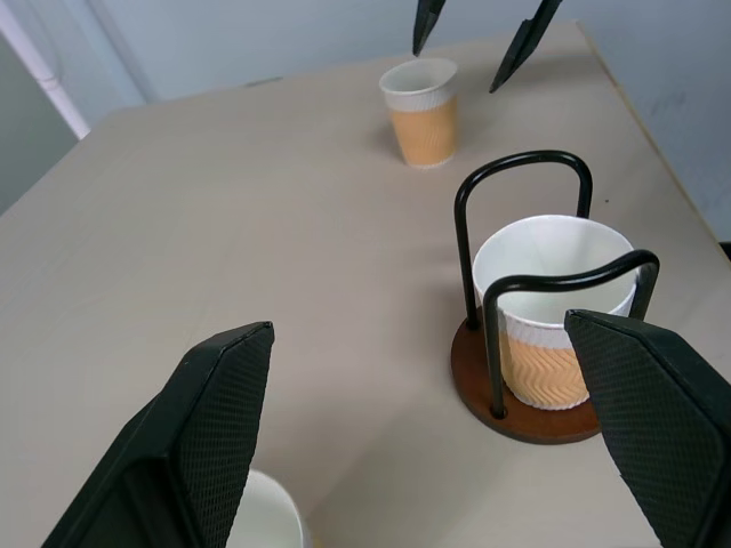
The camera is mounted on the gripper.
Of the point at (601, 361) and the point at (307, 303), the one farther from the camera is the point at (307, 303).
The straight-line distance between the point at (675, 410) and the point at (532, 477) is 19.7 centimetres.
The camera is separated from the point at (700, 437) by 6.1 centimetres.
